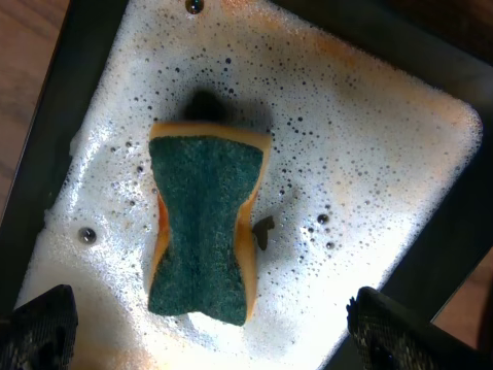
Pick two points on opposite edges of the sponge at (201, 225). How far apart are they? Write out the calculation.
Actual span: about 8.6 cm
Opposite edges: (193, 311), (211, 124)
Span in pixels = sqrt((211 - 193)^2 + (311 - 124)^2) = 188 px
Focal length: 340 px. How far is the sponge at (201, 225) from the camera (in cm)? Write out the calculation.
Distance from the camera = focal length * actual span / span in pixels = 340 * 8.6 / 188 = 15.6 cm
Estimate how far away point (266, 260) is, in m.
0.179
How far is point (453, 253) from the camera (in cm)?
14.5
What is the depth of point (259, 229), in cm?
17.5
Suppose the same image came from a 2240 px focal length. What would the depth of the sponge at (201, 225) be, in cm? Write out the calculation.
Distance from the camera = focal length * actual span / span in pixels = 2240 * 8.6 / 188 = 102.5 cm
